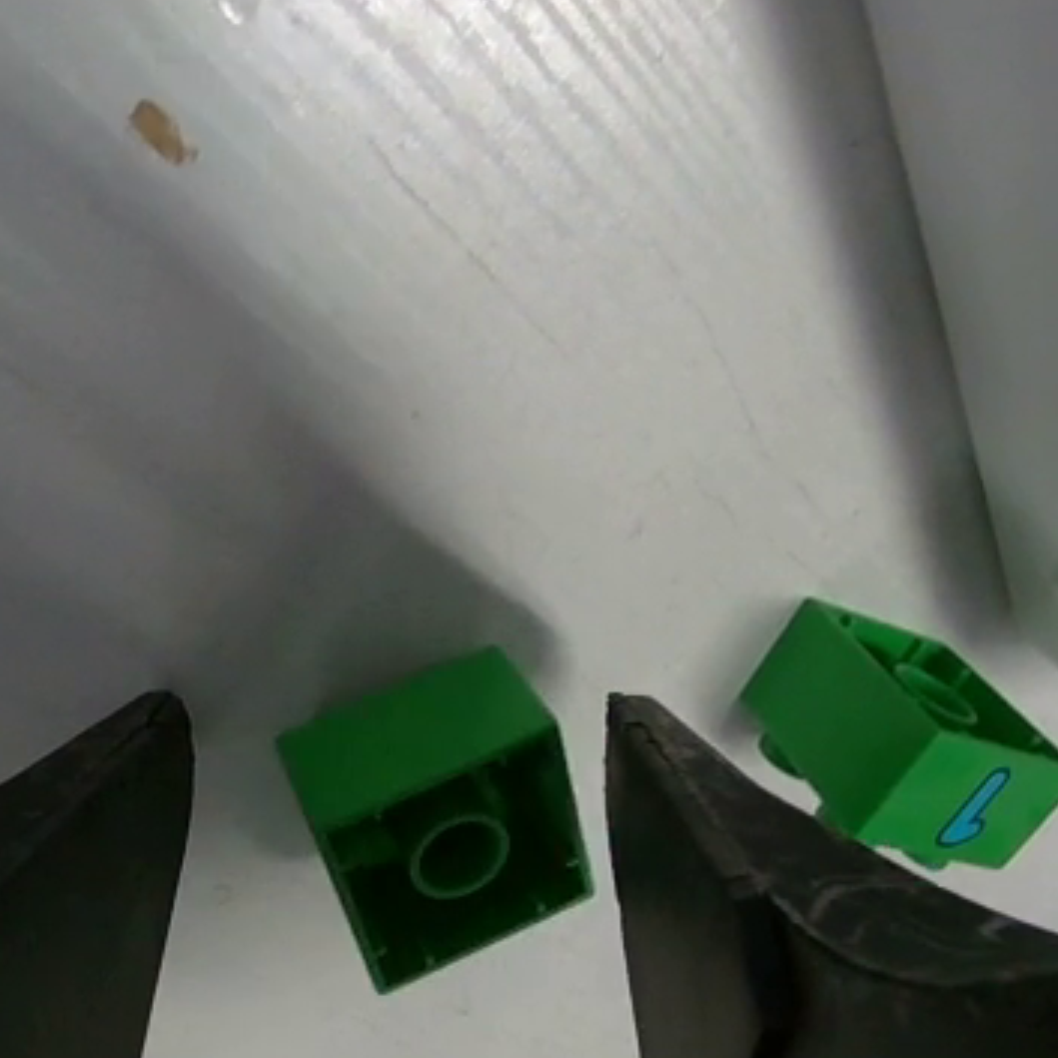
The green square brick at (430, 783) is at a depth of 0.138 metres.
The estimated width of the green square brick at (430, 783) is 0.031 metres.
